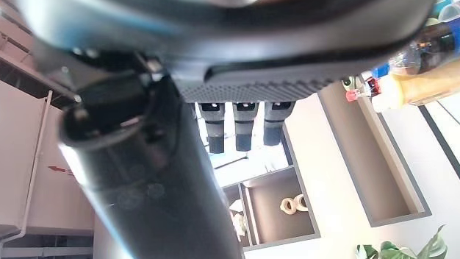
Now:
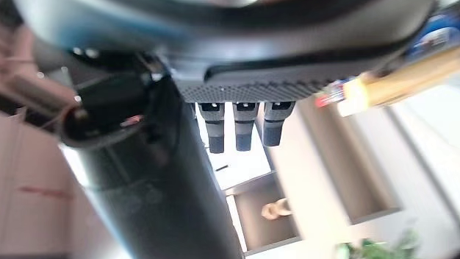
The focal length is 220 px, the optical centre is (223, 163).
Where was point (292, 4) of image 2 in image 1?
on the gripper
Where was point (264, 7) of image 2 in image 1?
on the gripper
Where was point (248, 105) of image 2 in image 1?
on the gripper
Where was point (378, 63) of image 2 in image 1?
on the gripper
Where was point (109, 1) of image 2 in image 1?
on the gripper
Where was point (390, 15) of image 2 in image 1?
on the gripper
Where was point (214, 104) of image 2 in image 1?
on the gripper
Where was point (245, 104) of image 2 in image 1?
on the gripper
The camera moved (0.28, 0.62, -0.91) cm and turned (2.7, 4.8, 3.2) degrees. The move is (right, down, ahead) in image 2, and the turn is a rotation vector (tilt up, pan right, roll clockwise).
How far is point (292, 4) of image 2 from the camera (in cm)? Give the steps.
In image 1: it moves with the camera, so can't triangulate
Depth ≈ 4.1 cm
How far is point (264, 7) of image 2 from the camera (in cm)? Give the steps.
In image 1: it moves with the camera, so can't triangulate
Depth ≈ 4.1 cm
